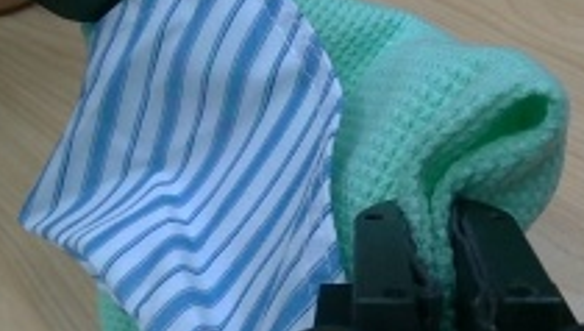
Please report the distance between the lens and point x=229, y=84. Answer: 134 mm.
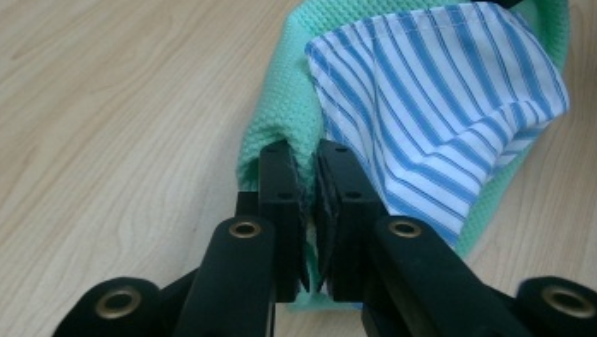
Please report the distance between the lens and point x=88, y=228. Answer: 178 mm.
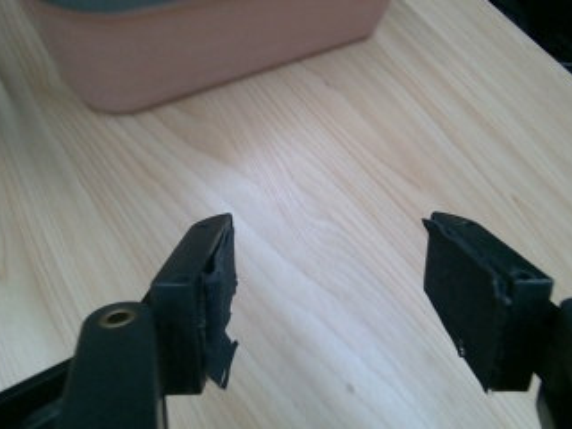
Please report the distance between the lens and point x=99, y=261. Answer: 196 mm.
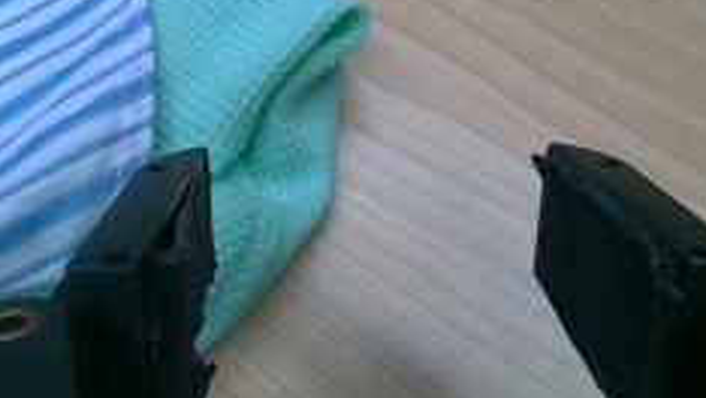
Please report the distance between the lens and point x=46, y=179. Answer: 130 mm.
